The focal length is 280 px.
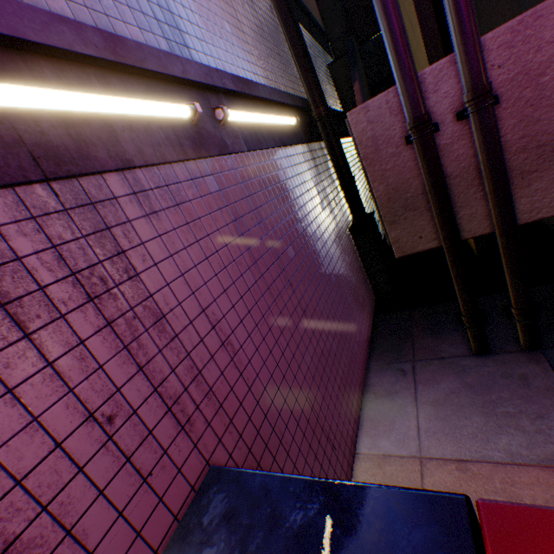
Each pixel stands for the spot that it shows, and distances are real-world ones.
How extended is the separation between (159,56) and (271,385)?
2626 millimetres

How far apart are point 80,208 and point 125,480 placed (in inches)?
50.3

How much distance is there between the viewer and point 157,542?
127 cm

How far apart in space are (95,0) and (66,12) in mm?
331

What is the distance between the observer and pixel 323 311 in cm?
361

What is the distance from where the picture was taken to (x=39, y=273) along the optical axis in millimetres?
1151

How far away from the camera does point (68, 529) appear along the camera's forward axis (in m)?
1.03

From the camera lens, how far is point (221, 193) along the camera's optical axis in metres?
2.37

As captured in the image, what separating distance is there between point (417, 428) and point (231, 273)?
2917mm

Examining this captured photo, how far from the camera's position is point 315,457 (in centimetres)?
257

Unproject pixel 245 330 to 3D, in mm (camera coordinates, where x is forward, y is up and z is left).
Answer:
(2182, -419, 249)

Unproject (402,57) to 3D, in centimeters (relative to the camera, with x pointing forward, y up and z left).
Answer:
(275, 218, -125)

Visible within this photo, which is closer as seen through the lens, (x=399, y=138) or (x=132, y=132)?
(x=132, y=132)

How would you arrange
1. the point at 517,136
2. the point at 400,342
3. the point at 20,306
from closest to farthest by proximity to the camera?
the point at 20,306 → the point at 517,136 → the point at 400,342

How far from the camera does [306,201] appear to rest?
13.6ft

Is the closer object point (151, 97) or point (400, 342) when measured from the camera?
point (151, 97)

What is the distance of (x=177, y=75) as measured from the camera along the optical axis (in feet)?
6.95

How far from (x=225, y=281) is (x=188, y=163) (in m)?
0.95

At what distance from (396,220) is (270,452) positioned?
3.23m

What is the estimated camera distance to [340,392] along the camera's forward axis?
342cm

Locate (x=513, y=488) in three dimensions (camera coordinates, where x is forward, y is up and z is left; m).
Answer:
(2.43, -1.85, -2.07)

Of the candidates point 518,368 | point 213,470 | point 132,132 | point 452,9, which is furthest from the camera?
point 518,368

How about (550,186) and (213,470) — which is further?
(550,186)
